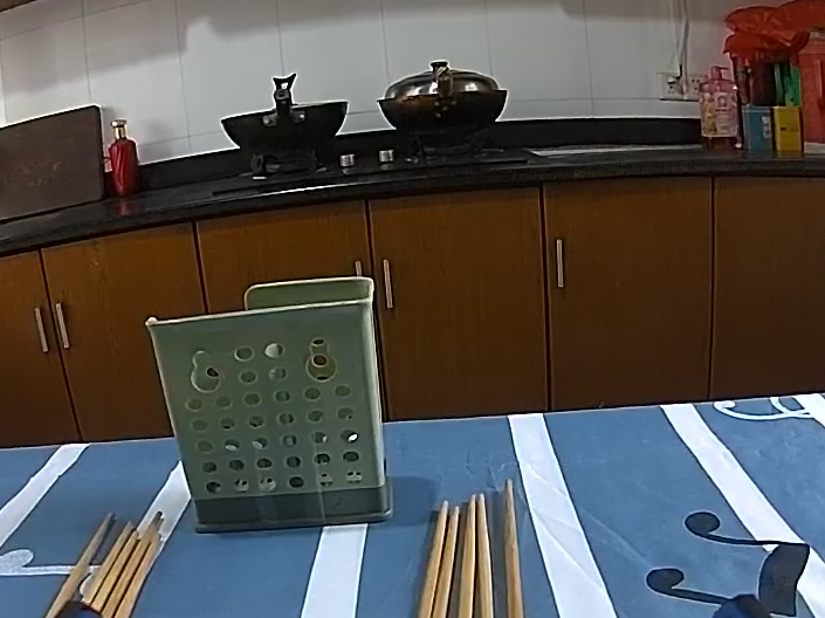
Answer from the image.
### Not the length, the width: how wide is the pale green perforated utensil holder at (270,392) in cm?
13.0 centimetres

### depth from camera for the cutting board at (49,160)
In cm, please.
187.8 centimetres

